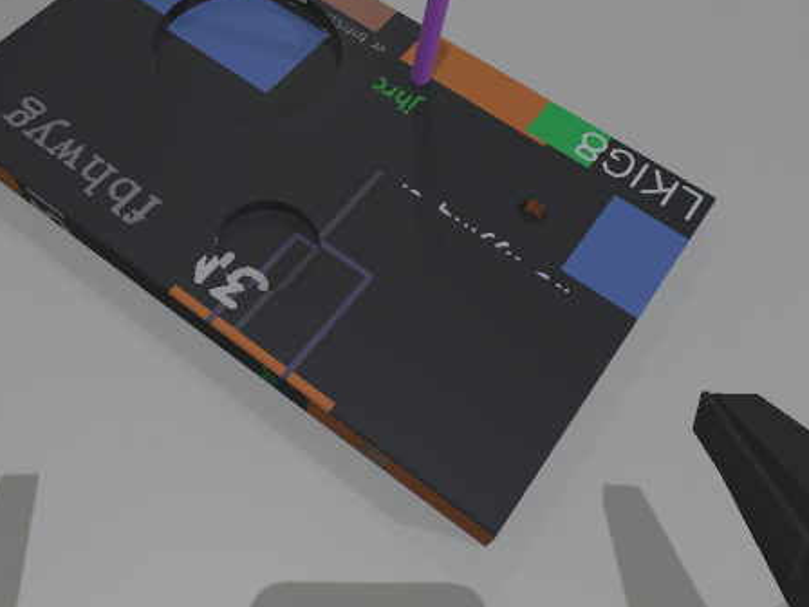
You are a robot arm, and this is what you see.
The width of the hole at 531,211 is 0.7 centimetres.
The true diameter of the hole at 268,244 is 2.4 centimetres.
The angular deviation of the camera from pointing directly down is 29°.
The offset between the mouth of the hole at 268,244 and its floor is 0.4 centimetres.
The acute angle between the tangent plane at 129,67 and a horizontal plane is 0°.
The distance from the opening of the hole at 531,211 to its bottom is 0.5 centimetres.
